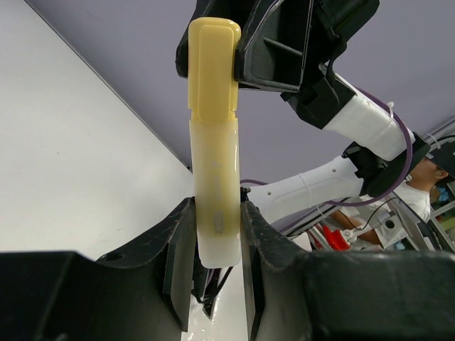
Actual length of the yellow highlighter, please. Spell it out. Twelve centimetres.
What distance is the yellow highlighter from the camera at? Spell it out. Twelve centimetres.
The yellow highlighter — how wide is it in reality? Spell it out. Two centimetres.
